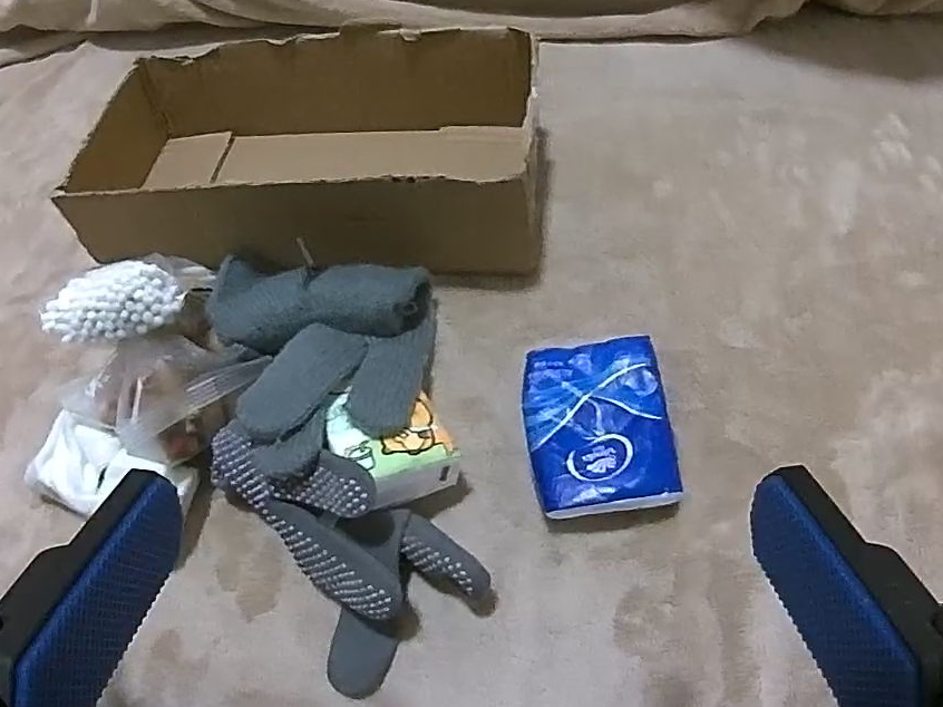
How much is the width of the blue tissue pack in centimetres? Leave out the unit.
5.7
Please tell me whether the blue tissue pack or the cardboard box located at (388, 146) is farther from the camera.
cardboard box
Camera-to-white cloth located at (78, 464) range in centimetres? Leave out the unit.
26.3
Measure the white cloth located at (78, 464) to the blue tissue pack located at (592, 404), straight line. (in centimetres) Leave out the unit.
22.7
